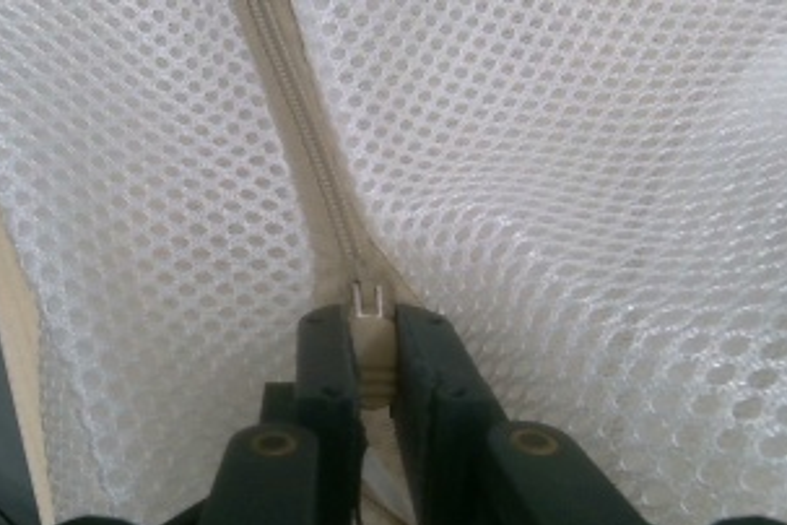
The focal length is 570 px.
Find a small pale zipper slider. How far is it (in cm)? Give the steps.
Location: (372, 310)
Opposite edges: (368, 288), (381, 407)
Apparent size = sqrt((381 - 368)**2 + (407 - 288)**2) = 120 px
True size ~ 2.1 cm
Depth = focal length * true size / apparent size = 570 * 2.1 / 120 = 10.0 cm
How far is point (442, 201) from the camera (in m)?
0.109
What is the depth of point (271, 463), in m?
0.066
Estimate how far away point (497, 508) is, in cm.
6.5
